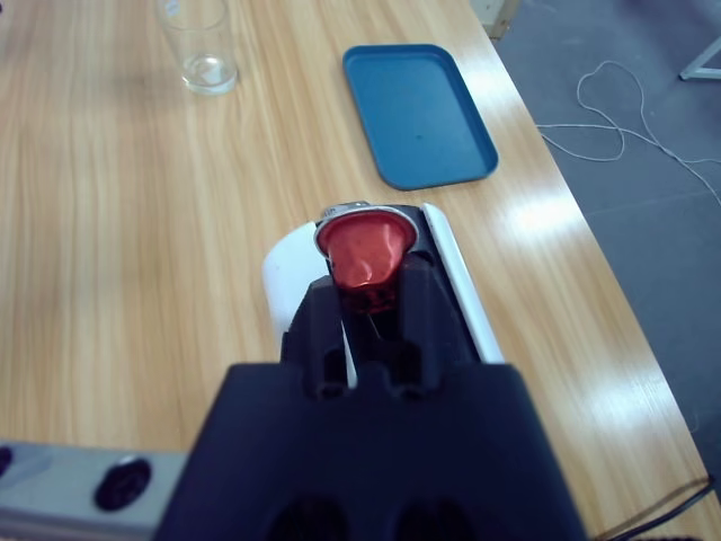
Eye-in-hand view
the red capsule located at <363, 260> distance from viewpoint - 10.7 centimetres
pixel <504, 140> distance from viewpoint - 47.1 centimetres
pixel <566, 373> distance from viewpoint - 37.2 centimetres
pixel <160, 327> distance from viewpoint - 31.7 centimetres
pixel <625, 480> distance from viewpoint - 34.4 centimetres
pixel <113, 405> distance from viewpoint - 28.9 centimetres
